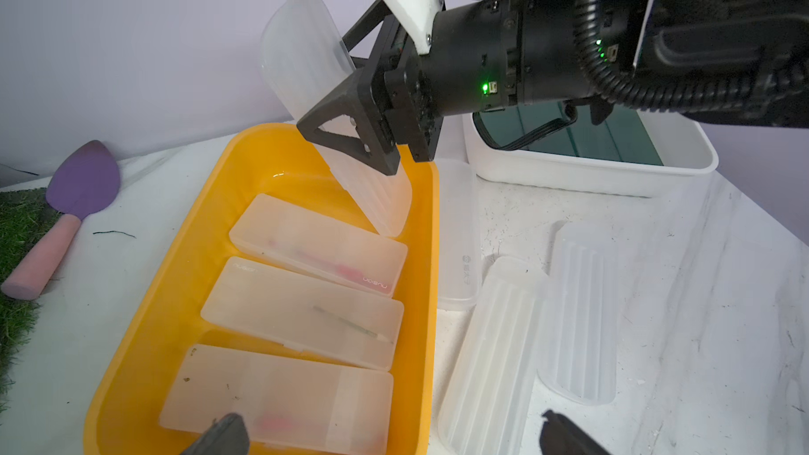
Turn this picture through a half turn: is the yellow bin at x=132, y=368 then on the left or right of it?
Right.
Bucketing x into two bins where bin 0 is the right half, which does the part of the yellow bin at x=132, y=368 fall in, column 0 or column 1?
Column 1.
